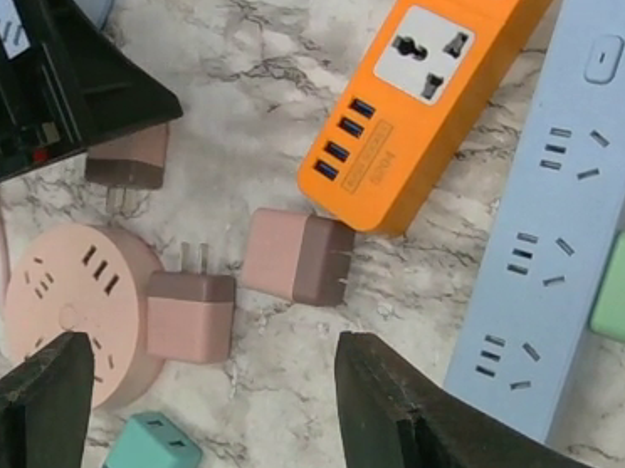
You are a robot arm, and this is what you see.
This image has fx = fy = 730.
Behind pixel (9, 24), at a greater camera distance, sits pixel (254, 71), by 0.058 m.
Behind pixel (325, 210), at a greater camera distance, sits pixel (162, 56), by 0.060 m.
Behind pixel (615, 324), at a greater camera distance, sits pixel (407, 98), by 0.042 m.
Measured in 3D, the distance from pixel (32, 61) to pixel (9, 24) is 0.031 m.
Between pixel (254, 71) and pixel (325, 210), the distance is 0.089 m.
